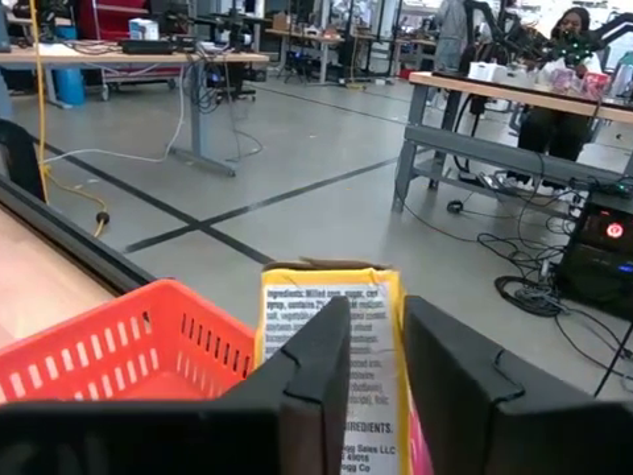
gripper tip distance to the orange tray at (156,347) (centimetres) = 17.5
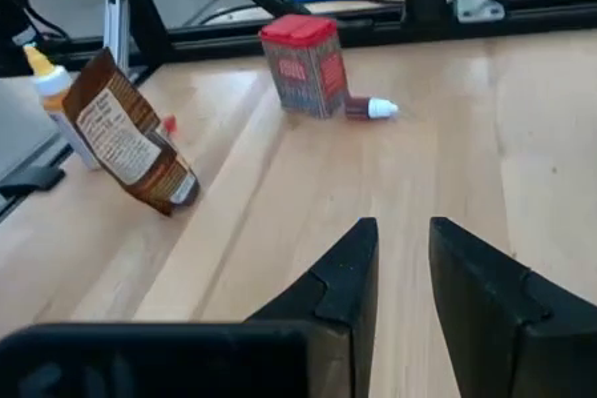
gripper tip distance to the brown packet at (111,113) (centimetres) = 26.9
